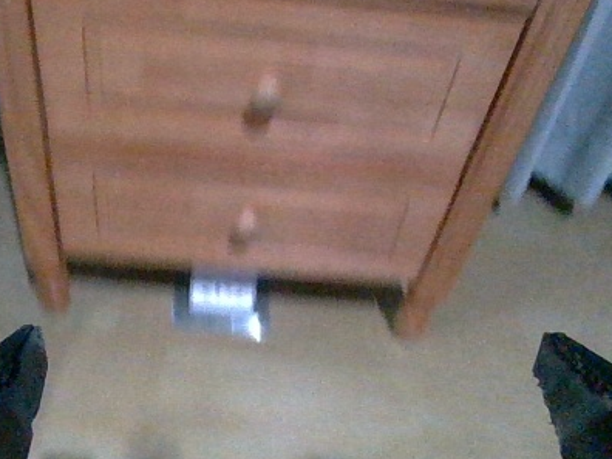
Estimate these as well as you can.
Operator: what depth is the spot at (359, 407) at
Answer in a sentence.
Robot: From the viewpoint of this photo, the spot at (359, 407) is 66.8 cm away.
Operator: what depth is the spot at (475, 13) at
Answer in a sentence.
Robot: From the viewpoint of this photo, the spot at (475, 13) is 47.4 cm away.
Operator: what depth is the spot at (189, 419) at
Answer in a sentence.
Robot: From the viewpoint of this photo, the spot at (189, 419) is 62.1 cm away.
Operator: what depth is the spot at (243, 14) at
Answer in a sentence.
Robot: From the viewpoint of this photo, the spot at (243, 14) is 45.4 cm away.
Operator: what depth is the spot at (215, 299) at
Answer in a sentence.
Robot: From the viewpoint of this photo, the spot at (215, 299) is 72.7 cm away.
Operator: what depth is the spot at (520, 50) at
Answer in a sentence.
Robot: From the viewpoint of this photo, the spot at (520, 50) is 49.8 cm away.
